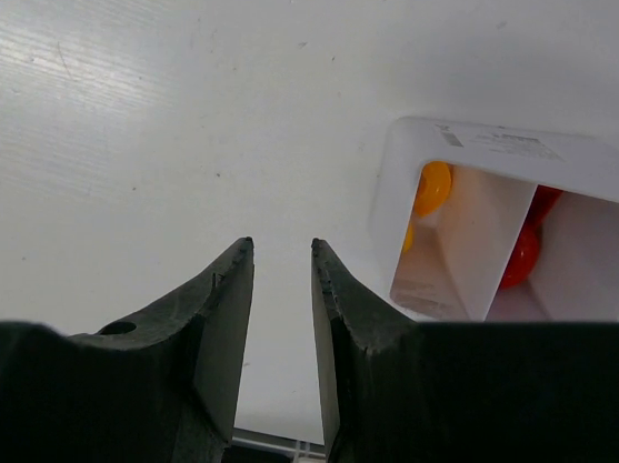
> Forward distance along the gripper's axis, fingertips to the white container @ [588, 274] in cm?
3.2 cm
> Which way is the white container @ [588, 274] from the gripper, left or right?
right
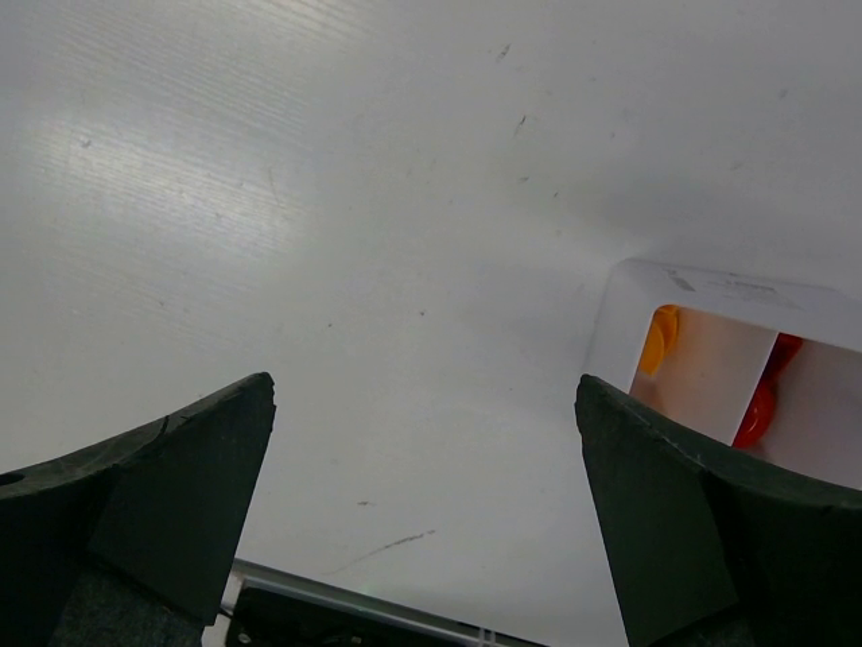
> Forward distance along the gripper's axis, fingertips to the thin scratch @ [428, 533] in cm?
5.0 cm
